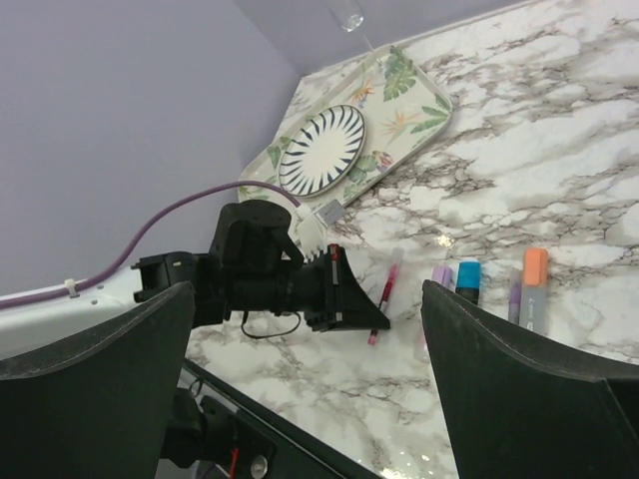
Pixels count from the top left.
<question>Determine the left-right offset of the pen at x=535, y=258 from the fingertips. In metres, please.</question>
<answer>Right: 0.236 metres.</answer>
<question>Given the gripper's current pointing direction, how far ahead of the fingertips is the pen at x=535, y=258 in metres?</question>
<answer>0.171 metres.</answer>
